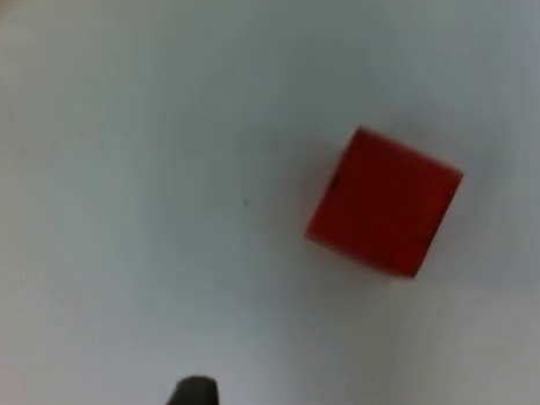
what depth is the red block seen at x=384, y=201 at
Around 292 mm
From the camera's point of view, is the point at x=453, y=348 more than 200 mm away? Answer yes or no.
Yes
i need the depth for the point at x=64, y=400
Around 337 mm
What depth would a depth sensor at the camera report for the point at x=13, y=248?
Around 345 mm
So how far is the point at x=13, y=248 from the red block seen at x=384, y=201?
Around 182 mm
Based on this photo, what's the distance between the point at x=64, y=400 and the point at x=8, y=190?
Around 107 mm
